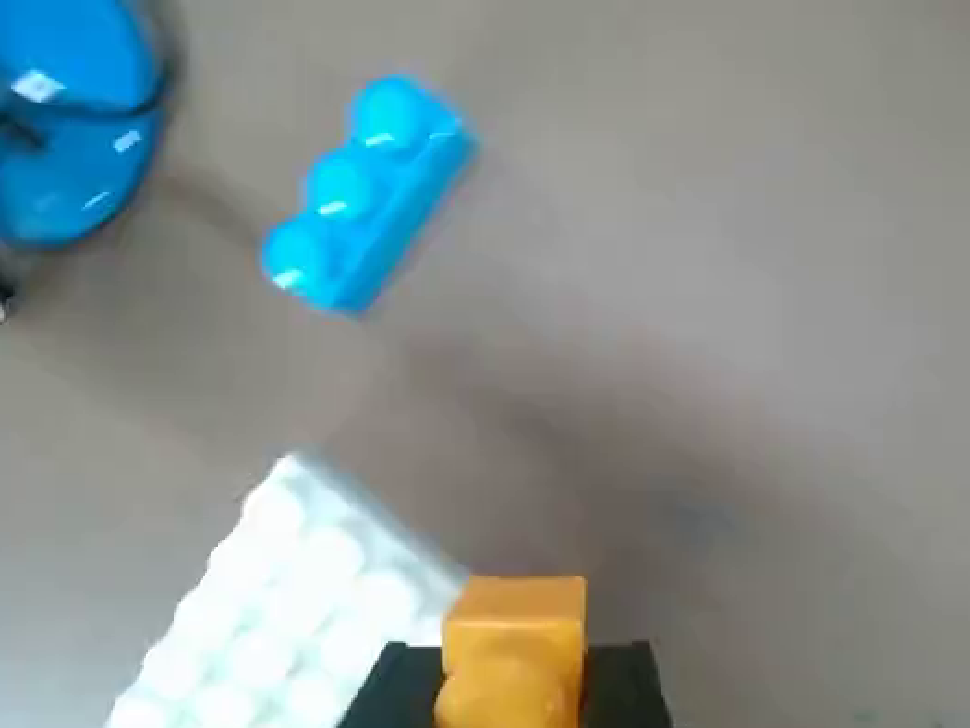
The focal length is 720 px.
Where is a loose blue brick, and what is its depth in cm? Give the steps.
Pixel: (363, 191)
Edges: (304, 300), (435, 93)
Span in the image = √((435 - 304)² + (300 - 93)²) = 245 px
Real span ≈ 9.7 cm
Distance = focal length · real span / span in the image = 720 · 9.7 / 245 = 28.5 cm
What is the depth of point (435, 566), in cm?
33.3
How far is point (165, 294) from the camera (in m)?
0.344
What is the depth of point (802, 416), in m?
0.318
